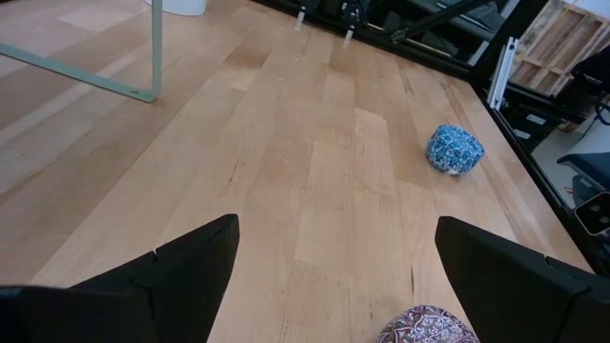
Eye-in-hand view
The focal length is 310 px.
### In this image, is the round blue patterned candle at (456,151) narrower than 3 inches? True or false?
true

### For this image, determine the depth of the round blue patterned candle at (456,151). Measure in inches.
14.3

